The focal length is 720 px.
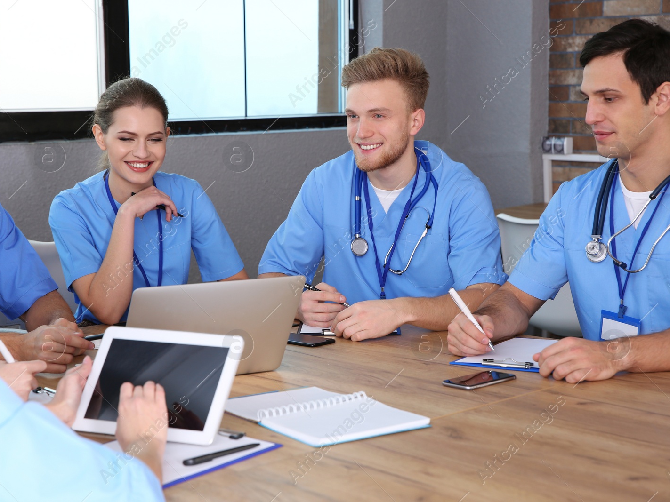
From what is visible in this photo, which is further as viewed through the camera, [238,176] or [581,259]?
[238,176]

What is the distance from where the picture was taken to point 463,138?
173 inches

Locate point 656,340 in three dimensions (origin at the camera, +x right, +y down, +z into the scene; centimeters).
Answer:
(67, 19, 150)

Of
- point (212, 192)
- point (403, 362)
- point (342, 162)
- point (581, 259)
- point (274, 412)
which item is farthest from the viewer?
point (212, 192)

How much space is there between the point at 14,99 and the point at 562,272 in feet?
7.07

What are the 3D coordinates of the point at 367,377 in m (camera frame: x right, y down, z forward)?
(0.07, 0.26, 1.48)

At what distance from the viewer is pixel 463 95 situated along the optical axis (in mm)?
4347

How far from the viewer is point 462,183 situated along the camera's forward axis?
2.27 metres

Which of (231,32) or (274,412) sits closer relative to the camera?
(274,412)

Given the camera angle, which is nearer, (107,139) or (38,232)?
(107,139)

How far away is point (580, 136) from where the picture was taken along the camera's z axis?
158 inches

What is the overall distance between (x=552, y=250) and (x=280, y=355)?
2.85ft

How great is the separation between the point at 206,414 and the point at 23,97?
2173 mm

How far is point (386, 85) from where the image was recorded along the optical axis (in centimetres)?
230

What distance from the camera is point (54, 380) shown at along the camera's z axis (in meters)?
1.49

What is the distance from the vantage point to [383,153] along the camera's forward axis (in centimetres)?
225

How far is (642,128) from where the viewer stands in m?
1.84

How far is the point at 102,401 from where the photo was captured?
3.89 feet

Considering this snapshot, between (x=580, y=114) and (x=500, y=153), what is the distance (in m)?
0.49

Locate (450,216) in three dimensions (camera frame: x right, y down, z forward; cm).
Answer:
(36, -11, 224)

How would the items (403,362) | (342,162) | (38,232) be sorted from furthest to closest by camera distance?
(38,232), (342,162), (403,362)

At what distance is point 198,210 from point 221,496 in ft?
4.96

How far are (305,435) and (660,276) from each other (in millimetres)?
1110
